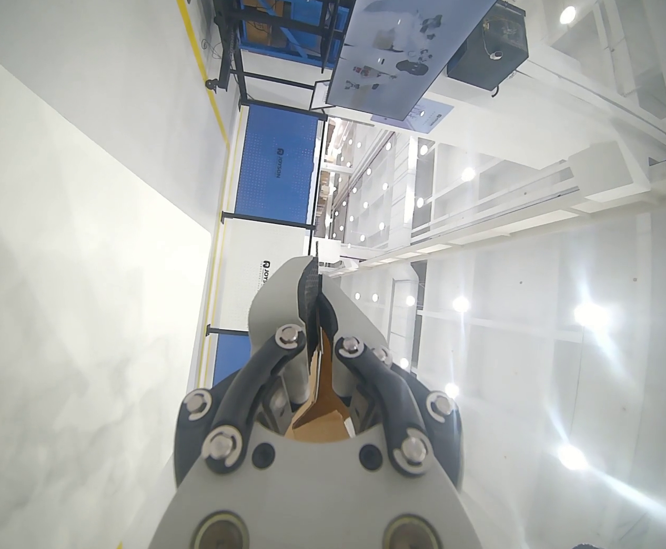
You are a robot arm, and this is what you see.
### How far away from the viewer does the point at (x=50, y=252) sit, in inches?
Estimated at 7.8 in.

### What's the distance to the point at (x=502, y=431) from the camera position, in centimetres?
I'd say 393.3 cm.

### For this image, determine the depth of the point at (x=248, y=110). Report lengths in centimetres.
320.1 cm, roughly.

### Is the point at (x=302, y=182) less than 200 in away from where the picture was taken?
yes

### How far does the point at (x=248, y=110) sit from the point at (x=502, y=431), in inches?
It's about 238.9 in.

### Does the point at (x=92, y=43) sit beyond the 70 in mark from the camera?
no

